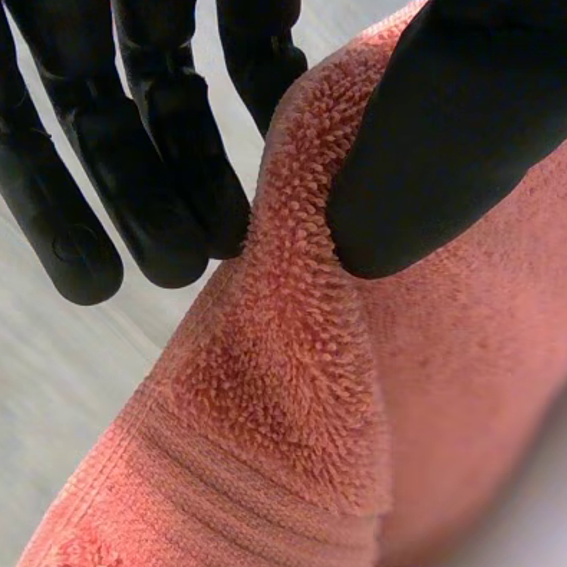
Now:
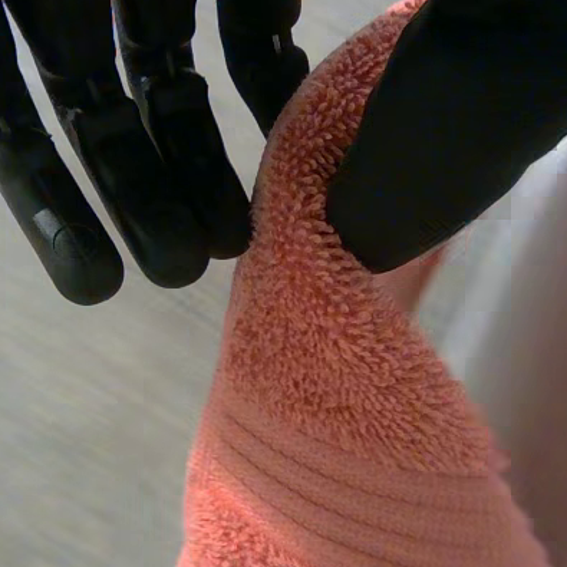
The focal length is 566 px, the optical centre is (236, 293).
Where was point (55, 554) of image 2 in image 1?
out of view
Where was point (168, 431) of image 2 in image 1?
[27, 364]
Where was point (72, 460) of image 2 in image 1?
out of view
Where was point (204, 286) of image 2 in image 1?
hidden
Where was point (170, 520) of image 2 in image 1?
[15, 431]
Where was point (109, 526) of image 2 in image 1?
out of view
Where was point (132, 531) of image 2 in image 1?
out of view
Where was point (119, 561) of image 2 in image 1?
out of view
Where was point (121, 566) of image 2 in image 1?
out of view
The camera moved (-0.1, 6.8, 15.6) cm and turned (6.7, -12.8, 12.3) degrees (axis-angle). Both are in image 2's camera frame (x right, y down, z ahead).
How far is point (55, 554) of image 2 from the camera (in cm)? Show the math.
Same point in image 1: out of view, so can't triangulate
Depth ≈ 47.5 cm
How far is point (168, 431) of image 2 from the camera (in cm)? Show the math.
Same point in image 1: (27, 364)
Lens distortion: small
Without the rotation = (27, 364) rotated by (-6.7, 12.8, -12.3) degrees = (184, 456)
Parallax in y = 456 - 431 = 25 px
Pixels from centre = 456 - 293 = 163 px
Depth = (focal length * move down - pixels from centre * move ahead) / parallax = (566 * 6.8 - 163 * 15.6) / 25 = (3848.8 - 2542.8) / 25 = 1306 / 25 = 52.2 cm
